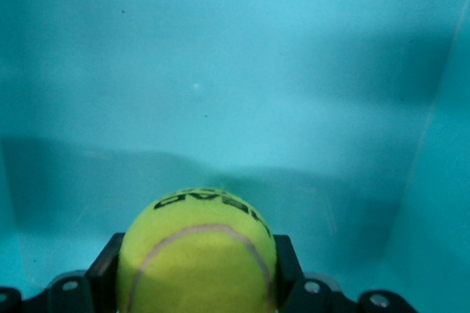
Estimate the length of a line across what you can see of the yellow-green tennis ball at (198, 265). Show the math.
True size ≈ 5.6 cm
Opposite edges: (118, 265), (275, 265)
Apparent size = 275 - 118 = 157 px
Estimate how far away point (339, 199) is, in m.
0.185
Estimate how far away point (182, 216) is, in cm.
12.5
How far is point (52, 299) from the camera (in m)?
0.107
